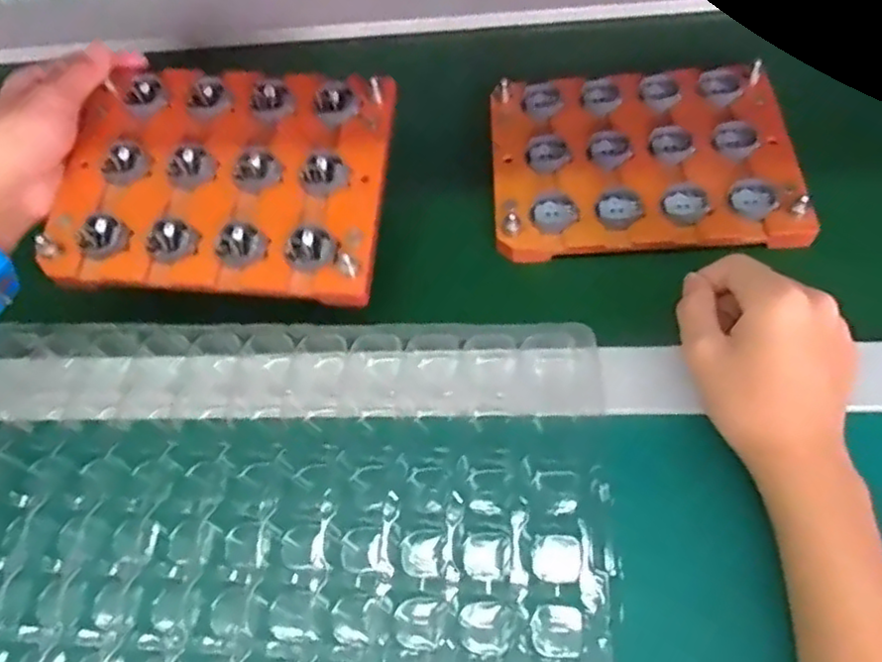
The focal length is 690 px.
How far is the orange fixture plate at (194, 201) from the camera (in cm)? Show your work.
Edge pixels: (59, 187), (385, 187)
Real span ≈ 19.4 cm
Span in pixels = 385 - 59 = 326 px
Depth = focal length * real span / span in pixels = 690 * 19.4 / 326 = 41.1 cm
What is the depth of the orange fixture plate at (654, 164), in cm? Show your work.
Edge pixels: (492, 176), (797, 158)
Real span ≈ 20.1 cm
Span in pixels = sqrt((797 - 492)^2 + (176 - 158)^2) = 306 px
Depth = focal length * real span / span in pixels = 690 * 20.1 / 306 = 45.3 cm
